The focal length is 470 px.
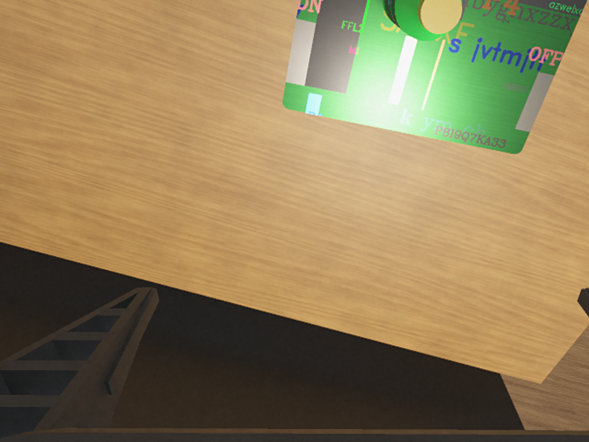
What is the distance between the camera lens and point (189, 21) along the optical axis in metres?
0.480

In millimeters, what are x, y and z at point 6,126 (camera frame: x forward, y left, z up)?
(544, 322, 106)

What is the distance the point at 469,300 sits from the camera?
0.636 metres

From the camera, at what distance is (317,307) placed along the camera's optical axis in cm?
65.2

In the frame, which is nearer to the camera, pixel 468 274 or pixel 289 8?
pixel 289 8

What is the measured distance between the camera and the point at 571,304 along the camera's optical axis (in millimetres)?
632

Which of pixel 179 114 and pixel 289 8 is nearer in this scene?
pixel 289 8

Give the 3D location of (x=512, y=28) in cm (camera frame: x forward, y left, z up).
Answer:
(46.6, -22.3, 19.7)

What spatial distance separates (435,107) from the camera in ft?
1.670

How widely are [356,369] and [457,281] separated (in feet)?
0.738

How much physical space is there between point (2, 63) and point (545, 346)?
30.72 inches

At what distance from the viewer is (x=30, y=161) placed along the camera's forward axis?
1.850 feet

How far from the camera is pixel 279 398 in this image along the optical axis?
64.1 centimetres

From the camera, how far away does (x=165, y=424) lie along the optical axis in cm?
56.1

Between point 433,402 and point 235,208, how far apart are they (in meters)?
0.439

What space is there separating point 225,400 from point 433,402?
0.329 metres
